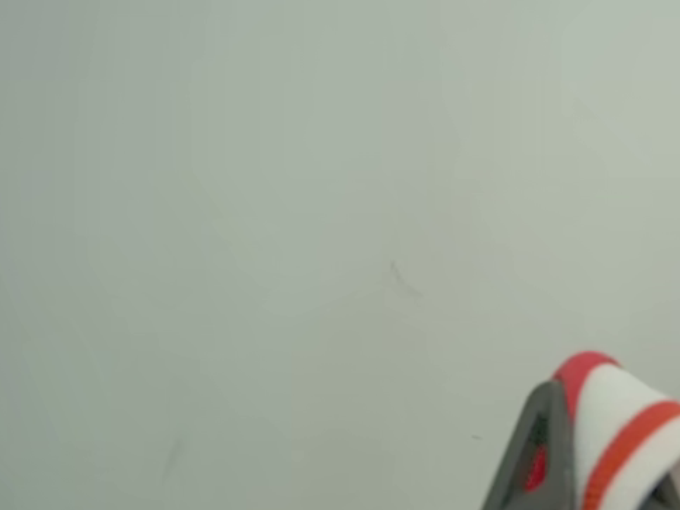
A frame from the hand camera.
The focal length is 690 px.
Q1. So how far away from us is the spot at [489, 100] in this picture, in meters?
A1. Roughly 0.583 m.

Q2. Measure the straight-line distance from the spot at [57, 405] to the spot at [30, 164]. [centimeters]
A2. Roughly 21.4 cm.

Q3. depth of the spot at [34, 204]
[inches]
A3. Roughly 25.2 in.

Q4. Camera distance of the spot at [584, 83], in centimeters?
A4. Roughly 57.2 cm.

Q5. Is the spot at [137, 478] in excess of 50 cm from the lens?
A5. Yes.

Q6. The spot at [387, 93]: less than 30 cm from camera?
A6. No.

